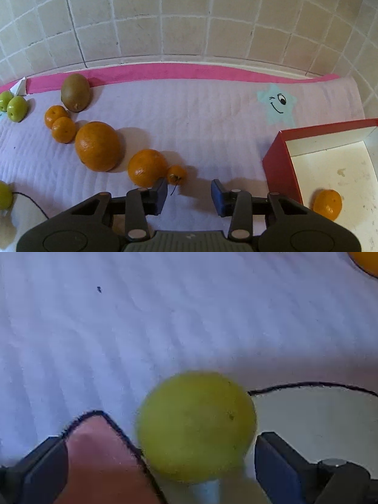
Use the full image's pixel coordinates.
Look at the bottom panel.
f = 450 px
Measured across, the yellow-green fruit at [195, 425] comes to 0.04 m.
